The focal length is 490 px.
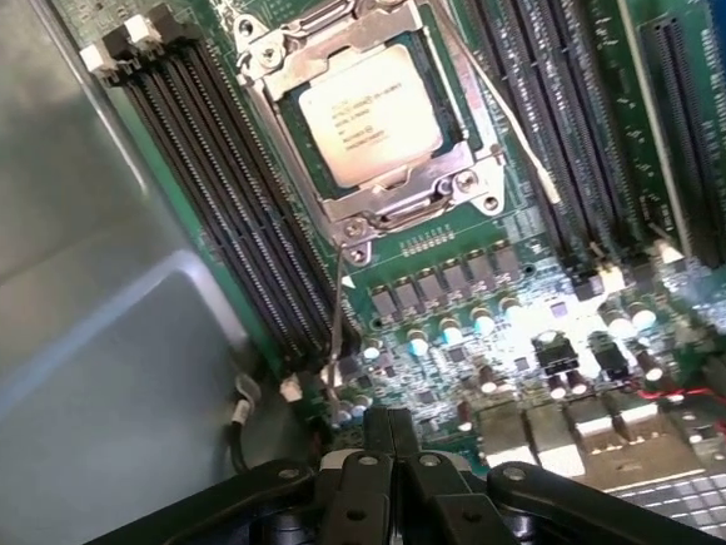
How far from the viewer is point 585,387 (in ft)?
0.67

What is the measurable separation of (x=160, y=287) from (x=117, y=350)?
0.124 feet

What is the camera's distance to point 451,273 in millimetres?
195

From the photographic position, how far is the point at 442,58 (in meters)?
0.17

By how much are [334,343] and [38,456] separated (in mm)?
118

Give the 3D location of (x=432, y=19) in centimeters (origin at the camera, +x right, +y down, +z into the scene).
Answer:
(2.3, -8.5, 16.4)

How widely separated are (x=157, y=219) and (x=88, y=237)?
3.9cm

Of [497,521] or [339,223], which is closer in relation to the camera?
[497,521]

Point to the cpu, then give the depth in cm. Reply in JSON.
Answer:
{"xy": [362, 114], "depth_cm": 17.4}

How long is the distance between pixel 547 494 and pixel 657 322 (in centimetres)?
13.9

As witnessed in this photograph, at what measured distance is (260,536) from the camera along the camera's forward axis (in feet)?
0.31

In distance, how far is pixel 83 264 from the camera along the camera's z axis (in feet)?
0.50

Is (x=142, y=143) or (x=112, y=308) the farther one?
(x=142, y=143)

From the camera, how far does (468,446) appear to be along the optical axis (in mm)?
233

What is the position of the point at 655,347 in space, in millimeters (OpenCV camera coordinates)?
(121, 31, 206)

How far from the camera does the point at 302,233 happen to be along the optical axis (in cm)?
20.1

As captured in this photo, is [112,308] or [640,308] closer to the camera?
[112,308]

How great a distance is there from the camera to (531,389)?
0.22 meters
